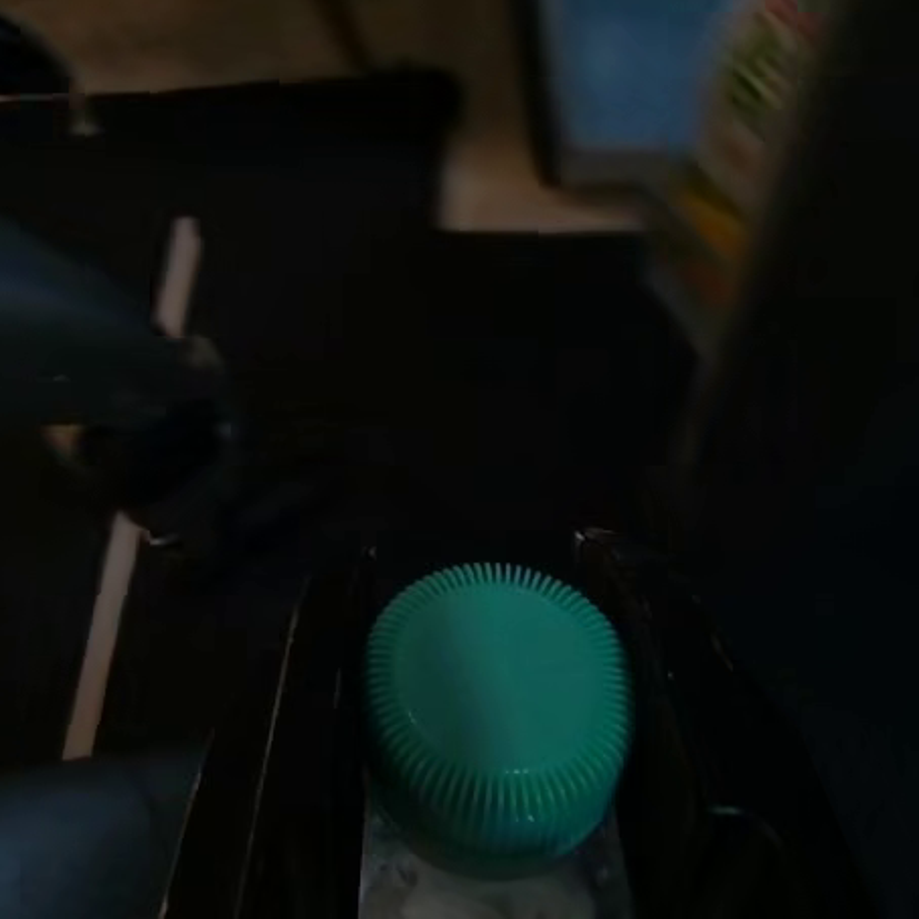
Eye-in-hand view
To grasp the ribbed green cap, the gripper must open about 2.5 centimeters.
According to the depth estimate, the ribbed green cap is 7.7 centimeters from the camera.
